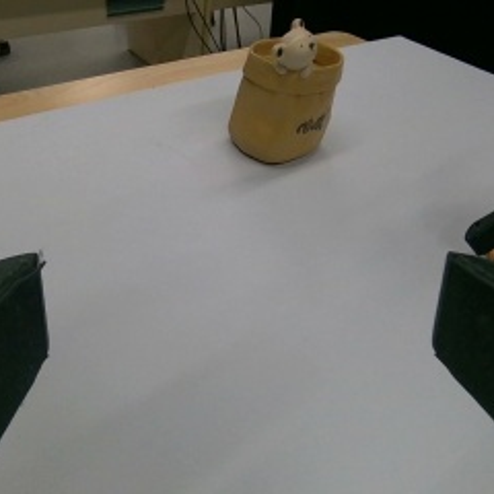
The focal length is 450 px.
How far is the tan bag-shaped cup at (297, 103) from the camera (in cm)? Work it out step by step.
Physical size ≈ 7.3 cm
Edges: (240, 89), (329, 112)
Apparent size = √((329 - 240)² + (112 - 89)²) = 92 px
Distance from the camera = focal length · physical size / apparent size = 450 · 7.3 / 92 = 35.7 cm
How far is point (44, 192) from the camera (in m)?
0.320
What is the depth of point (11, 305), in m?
0.080
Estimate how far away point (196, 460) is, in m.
0.191
